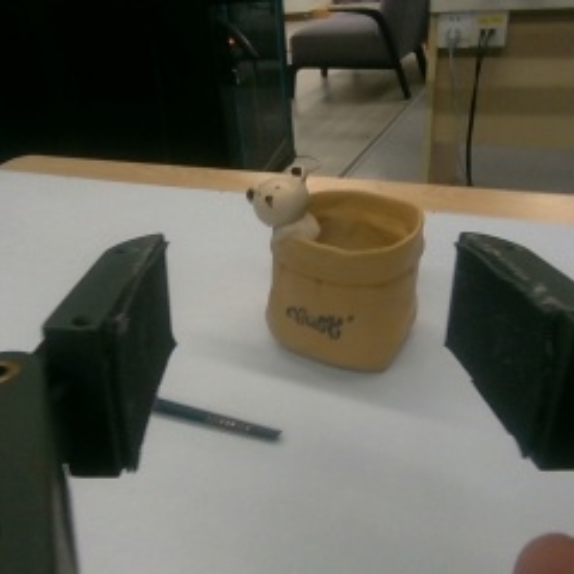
Input: Check whether the width of the tan bear cup is under 17 cm. Yes or no?
Output: yes
